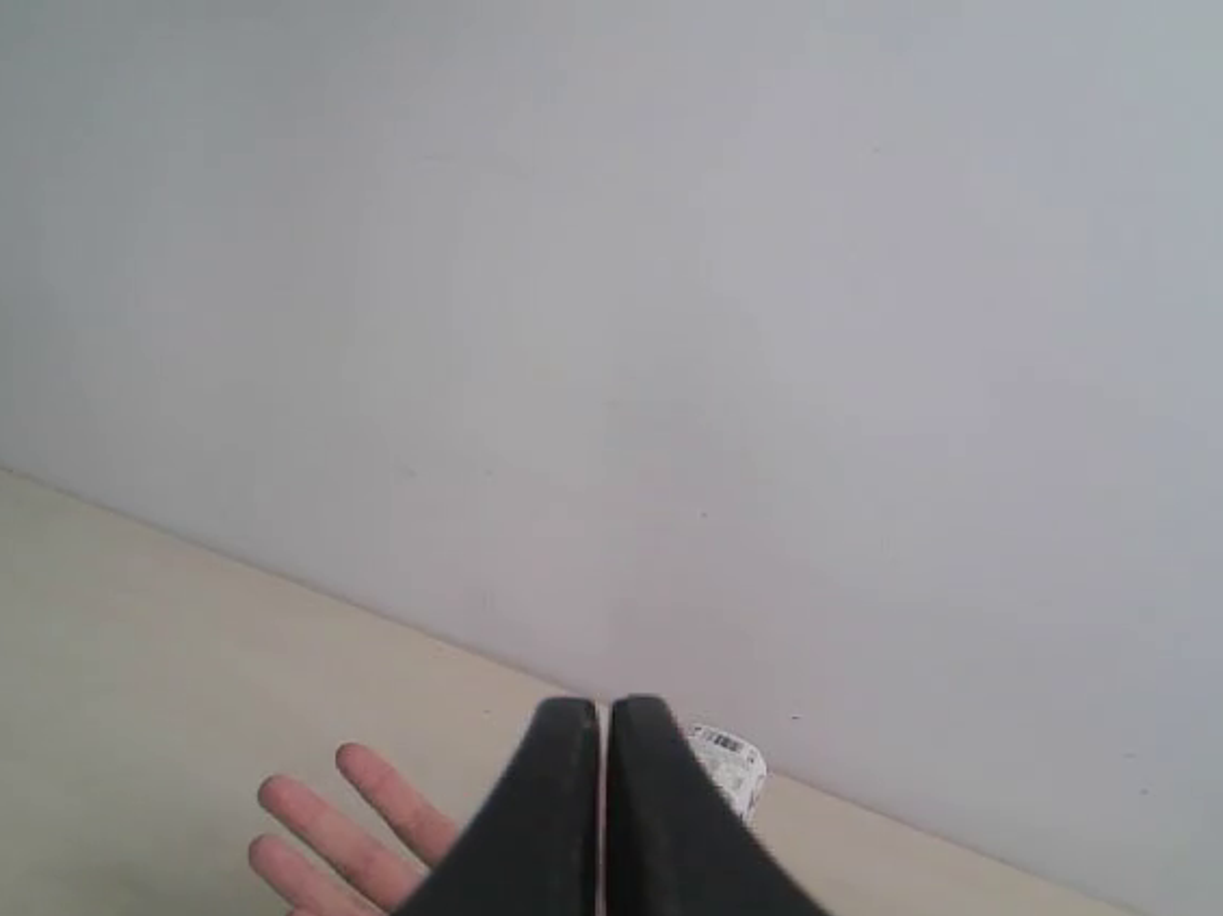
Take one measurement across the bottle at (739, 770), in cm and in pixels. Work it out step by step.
Real size ~ 5.3 cm
Edges: (706, 725), (758, 797)
Apparent size = sqrt((758 - 706)**2 + (797 - 725)**2) = 89 px
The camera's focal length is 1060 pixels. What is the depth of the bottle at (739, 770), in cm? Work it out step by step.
Distance from the camera = focal length * real size / apparent size = 1060 * 5.3 / 89 = 63.1 cm
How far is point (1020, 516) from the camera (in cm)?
64.0
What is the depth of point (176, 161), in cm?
82.1
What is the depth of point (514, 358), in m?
0.749
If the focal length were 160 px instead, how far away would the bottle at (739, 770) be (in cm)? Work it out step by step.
Distance from the camera = focal length * real size / apparent size = 160 * 5.3 / 89 = 9.5 cm
